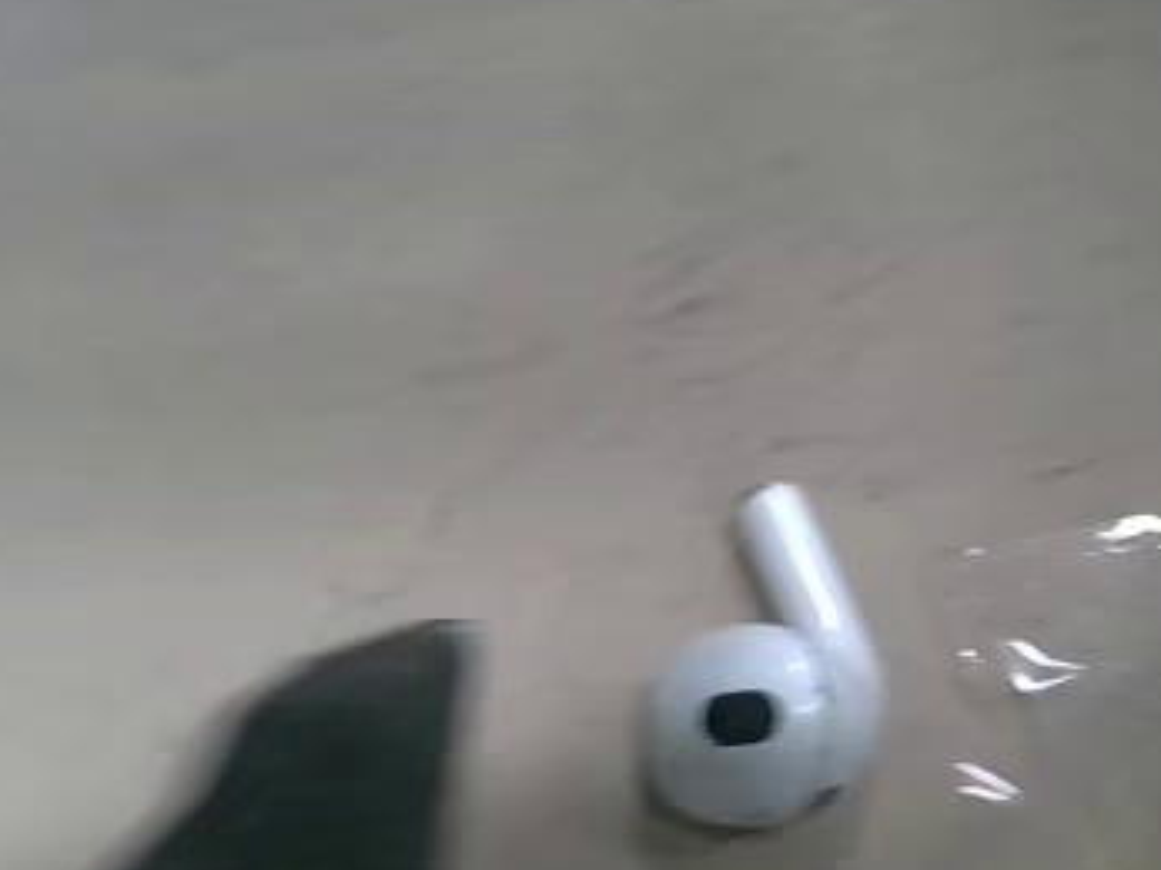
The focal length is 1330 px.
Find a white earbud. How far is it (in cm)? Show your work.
Location: (764, 724)
Edges: (707, 635), (882, 719)
Span in pixels = √((882 − 707)² + (719 − 635)²) = 194 px
Real span ≈ 1.5 cm
Distance = focal length × real span ÷ span in pixels = 1330 × 1.5 ÷ 194 = 10.3 cm
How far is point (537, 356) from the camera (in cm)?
12.9
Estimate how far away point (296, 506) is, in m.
0.122
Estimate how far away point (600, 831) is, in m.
0.102
